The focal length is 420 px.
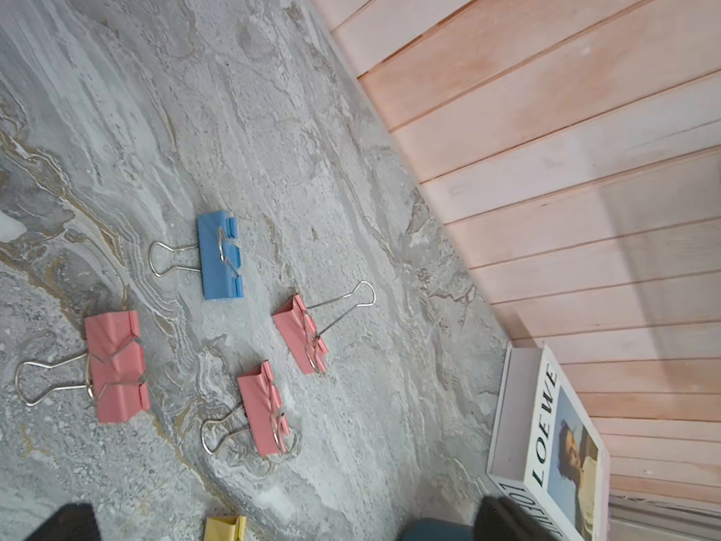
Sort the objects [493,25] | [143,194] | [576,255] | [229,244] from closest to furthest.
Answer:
[143,194], [229,244], [493,25], [576,255]

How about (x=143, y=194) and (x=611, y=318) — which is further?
(x=611, y=318)

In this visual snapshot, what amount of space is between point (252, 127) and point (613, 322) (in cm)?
50.5

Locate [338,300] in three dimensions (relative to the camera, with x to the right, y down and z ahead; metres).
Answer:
(-0.021, 0.024, 0.348)

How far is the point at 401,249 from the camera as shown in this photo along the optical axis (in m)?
0.430

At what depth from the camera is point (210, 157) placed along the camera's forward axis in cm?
26.8

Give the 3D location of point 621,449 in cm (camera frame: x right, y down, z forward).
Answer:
(42.0, 27.9, 78.4)

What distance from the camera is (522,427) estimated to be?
51.6 centimetres

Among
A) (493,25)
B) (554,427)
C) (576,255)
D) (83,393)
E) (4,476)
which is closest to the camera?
(4,476)

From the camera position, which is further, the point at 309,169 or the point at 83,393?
the point at 309,169

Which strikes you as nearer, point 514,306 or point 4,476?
point 4,476

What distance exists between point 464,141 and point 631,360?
1.232 feet

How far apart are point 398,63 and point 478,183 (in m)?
0.153

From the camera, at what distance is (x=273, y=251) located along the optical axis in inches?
11.82

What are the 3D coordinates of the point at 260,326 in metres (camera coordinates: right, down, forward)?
(-0.070, 0.036, 0.281)

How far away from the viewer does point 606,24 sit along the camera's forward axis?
370mm

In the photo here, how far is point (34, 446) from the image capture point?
0.170 meters

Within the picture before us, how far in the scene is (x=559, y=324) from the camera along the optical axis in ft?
2.029

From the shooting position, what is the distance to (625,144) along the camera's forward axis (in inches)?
16.92

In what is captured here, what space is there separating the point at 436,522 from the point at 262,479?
0.174 metres

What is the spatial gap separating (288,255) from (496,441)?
0.352 meters

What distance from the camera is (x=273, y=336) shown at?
0.952 ft

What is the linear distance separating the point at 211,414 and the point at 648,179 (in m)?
0.437
